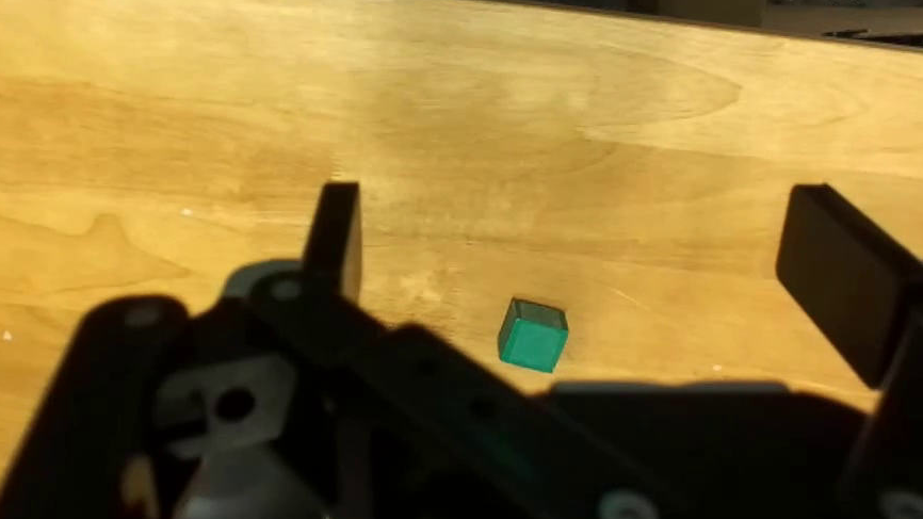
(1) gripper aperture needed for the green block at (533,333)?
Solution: 3.9 cm
